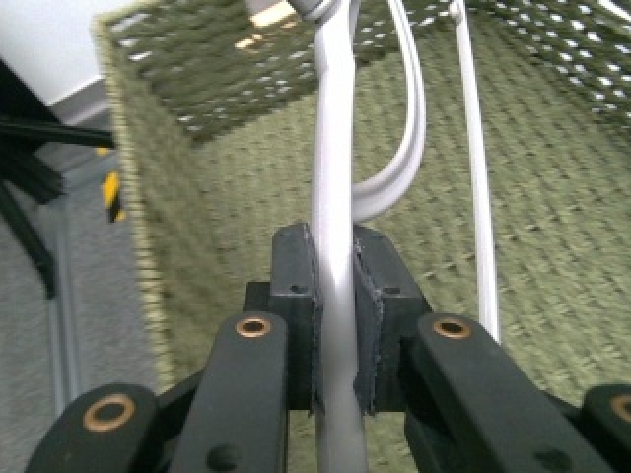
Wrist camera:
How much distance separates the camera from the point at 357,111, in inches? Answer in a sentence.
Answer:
Relative to the camera, the point at 357,111 sits at a depth of 12.5 in.
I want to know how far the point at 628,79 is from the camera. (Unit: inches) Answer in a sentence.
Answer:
The point at 628,79 lies at roughly 9.5 in from the camera.
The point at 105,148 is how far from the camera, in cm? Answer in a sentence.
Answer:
Seen from the camera, the point at 105,148 lies at a depth of 125.1 cm.
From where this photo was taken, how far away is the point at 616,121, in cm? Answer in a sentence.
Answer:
In this image, the depth of the point at 616,121 is roughly 26.1 cm.
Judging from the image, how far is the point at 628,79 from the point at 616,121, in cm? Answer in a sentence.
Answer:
As the crow flies, the point at 628,79 to the point at 616,121 is 2.8 cm.
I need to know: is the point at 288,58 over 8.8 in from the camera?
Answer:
Yes.
